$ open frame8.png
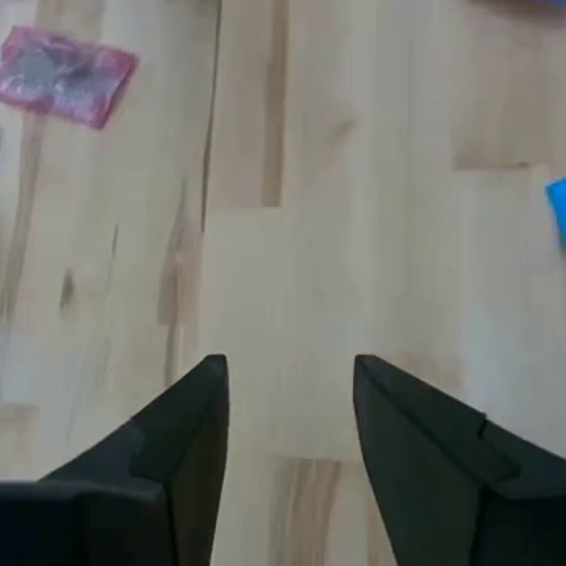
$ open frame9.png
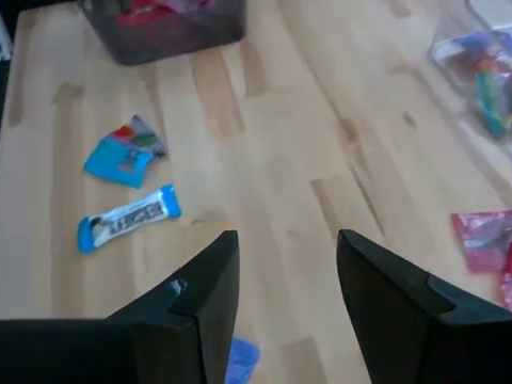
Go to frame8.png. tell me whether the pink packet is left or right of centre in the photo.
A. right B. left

B.

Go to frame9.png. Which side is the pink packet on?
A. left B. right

B.

